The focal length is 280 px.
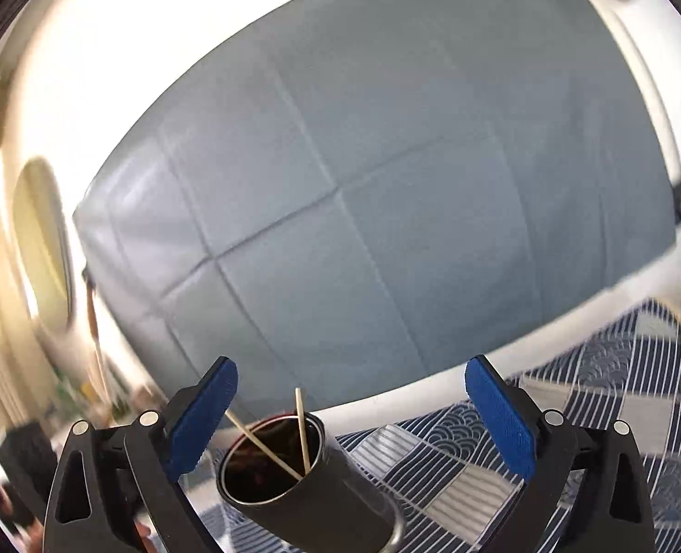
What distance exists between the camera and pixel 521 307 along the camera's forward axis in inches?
13.70

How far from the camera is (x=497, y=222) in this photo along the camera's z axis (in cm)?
31.9

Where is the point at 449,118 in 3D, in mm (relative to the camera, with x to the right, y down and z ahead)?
(133, -195, 290)

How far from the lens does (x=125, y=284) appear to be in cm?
45.8

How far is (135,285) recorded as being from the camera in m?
0.45

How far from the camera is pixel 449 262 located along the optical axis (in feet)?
1.13

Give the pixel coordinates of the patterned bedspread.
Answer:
(615, 388)

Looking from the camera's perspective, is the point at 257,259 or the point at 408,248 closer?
the point at 408,248

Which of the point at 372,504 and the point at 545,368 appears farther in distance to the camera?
the point at 545,368

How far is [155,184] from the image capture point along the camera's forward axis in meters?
0.38

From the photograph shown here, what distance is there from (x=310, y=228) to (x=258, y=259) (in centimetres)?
8.9

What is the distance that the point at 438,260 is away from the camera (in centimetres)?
34.6

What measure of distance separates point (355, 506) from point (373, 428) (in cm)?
20.8

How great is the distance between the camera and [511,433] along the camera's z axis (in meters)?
0.07

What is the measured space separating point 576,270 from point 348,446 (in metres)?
0.43

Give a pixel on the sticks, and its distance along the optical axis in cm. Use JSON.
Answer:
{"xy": [302, 429], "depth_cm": 21.2}

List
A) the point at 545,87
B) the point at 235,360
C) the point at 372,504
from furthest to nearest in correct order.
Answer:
the point at 235,360 > the point at 545,87 > the point at 372,504

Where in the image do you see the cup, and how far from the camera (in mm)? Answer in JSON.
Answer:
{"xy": [302, 493], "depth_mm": 145}

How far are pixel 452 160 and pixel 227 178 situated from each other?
29.9 cm

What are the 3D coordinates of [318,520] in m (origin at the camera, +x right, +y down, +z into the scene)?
(-0.018, 0.179, 0.149)

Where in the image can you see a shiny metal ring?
[395,544]
